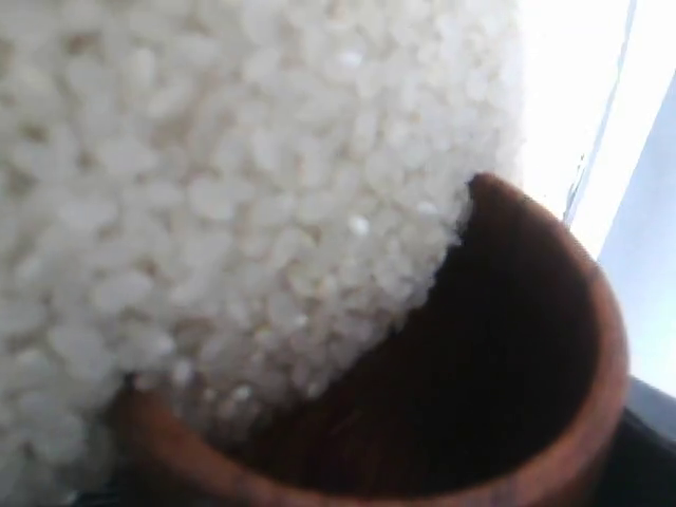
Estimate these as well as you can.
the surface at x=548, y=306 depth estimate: 92 millimeters
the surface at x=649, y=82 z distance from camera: 246 millimeters
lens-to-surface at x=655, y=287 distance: 376 millimeters
